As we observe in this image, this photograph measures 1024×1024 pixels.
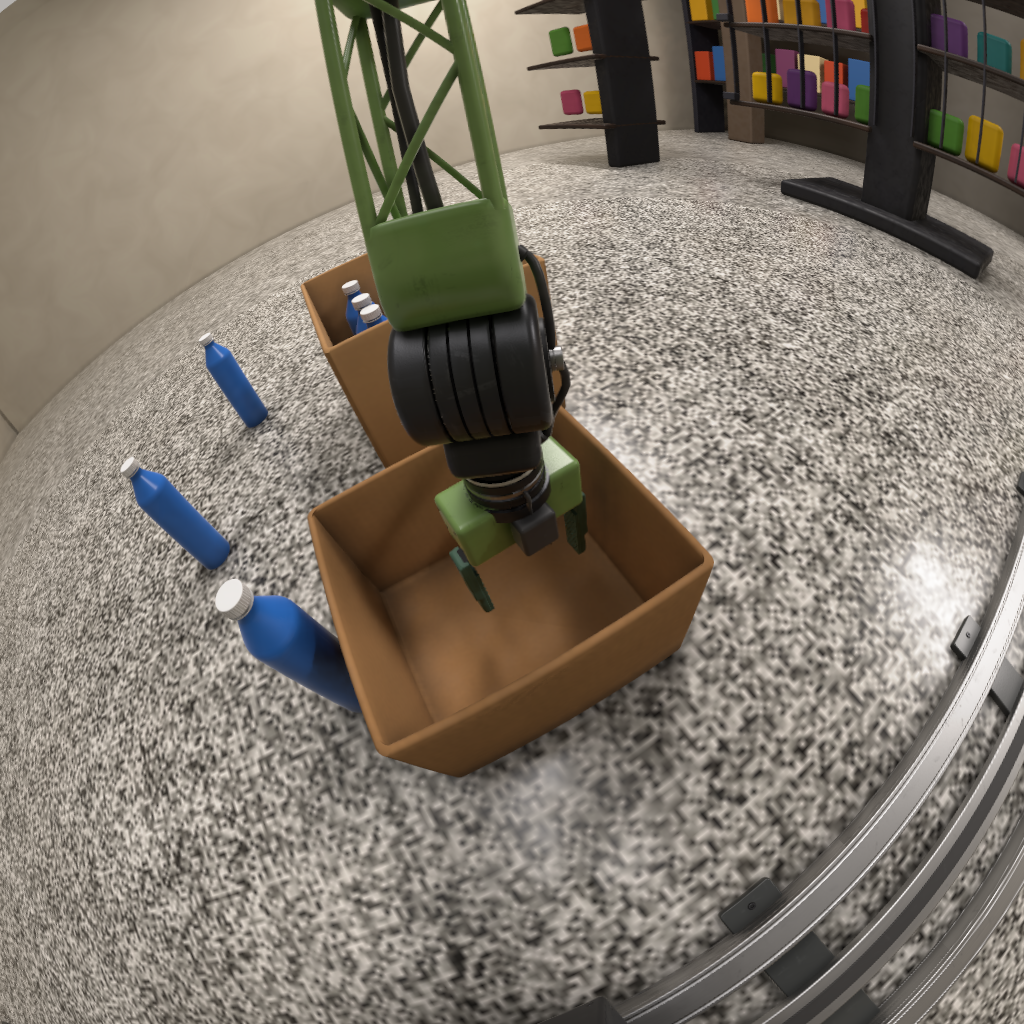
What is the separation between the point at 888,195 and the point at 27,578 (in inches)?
136.19

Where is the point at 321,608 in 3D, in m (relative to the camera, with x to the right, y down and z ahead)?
(-0.258, 0.131, 0.561)

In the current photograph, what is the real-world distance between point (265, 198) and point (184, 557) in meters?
3.166

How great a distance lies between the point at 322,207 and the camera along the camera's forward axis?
8.739 ft

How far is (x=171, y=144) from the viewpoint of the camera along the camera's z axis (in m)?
1.687

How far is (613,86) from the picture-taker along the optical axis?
157.5 cm

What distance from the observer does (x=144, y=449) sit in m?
0.993

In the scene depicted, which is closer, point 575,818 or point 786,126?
point 575,818

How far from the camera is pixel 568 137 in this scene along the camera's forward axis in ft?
10.283

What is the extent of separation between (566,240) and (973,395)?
47.40 inches

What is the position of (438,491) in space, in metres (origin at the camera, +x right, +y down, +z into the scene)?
(-0.080, -0.022, 0.482)

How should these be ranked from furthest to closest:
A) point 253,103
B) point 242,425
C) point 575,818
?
1. point 253,103
2. point 242,425
3. point 575,818

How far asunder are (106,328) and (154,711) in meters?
3.517

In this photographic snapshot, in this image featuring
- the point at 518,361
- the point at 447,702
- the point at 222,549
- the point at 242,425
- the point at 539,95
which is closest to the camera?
the point at 518,361

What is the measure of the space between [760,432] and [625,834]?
0.574 meters

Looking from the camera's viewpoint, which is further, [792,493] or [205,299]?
[205,299]

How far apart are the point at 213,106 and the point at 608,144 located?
2.703 m

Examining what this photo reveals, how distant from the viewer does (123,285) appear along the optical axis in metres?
2.126

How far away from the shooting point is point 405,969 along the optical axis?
27.2cm

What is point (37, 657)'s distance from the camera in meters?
0.597

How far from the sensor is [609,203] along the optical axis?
146.3 cm

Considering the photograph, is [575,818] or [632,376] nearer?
[575,818]

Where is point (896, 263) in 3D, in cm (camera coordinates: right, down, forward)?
(130.3, -84.2, 95.3)
